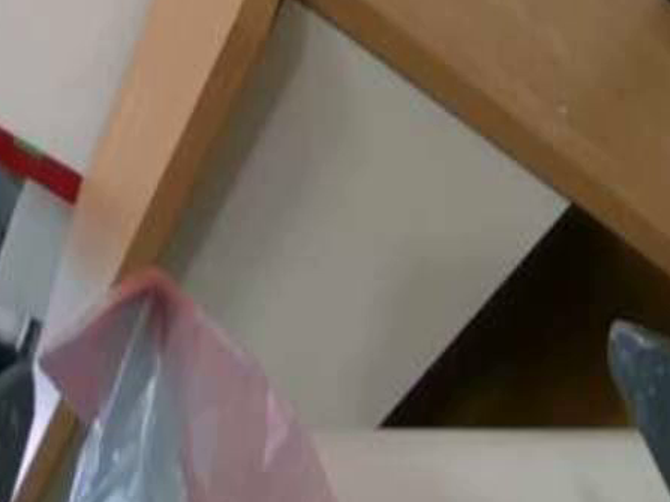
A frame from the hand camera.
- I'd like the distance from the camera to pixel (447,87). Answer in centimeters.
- Roughly 30.8 cm.
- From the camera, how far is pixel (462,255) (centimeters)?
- Its depth is about 36.8 cm.
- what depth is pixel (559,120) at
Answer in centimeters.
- Roughly 34.4 cm.
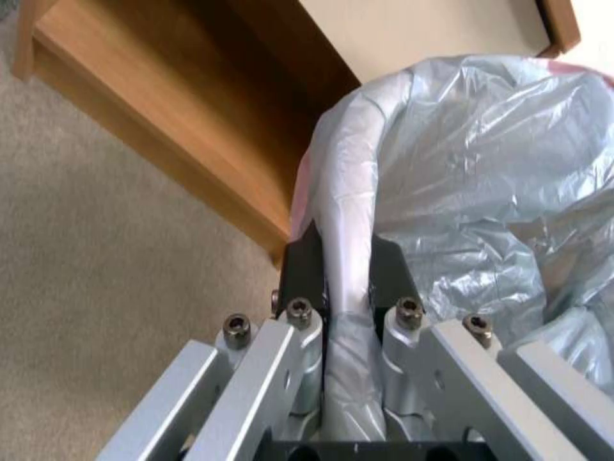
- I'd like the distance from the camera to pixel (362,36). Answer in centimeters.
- Roughly 28.9 cm.
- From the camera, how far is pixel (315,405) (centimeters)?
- Its depth is about 9.7 cm.
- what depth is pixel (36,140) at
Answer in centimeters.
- Roughly 34.6 cm.
